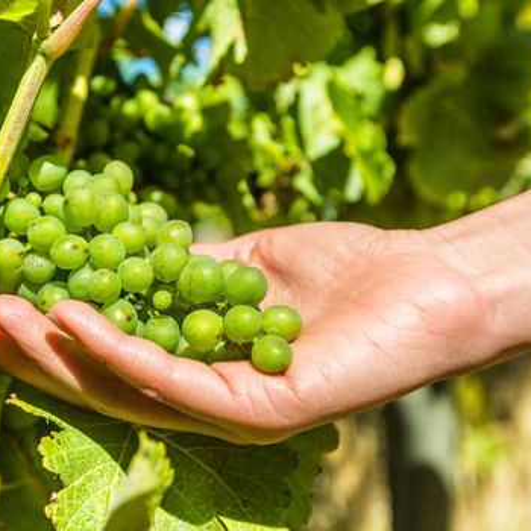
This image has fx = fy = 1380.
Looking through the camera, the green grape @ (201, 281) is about 40.7 cm away.
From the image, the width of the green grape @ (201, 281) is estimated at 1.4 cm.
